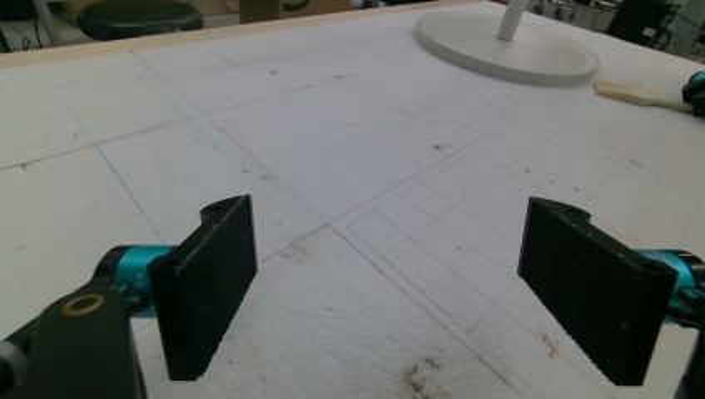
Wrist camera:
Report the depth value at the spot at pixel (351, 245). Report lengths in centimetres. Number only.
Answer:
16.6
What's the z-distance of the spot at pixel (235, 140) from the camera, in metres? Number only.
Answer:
0.218
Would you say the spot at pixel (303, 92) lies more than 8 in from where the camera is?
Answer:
yep
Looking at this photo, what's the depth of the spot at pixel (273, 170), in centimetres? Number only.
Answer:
20.1
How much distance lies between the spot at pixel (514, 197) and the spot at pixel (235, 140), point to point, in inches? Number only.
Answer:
6.6
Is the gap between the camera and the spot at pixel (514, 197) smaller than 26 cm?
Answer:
yep
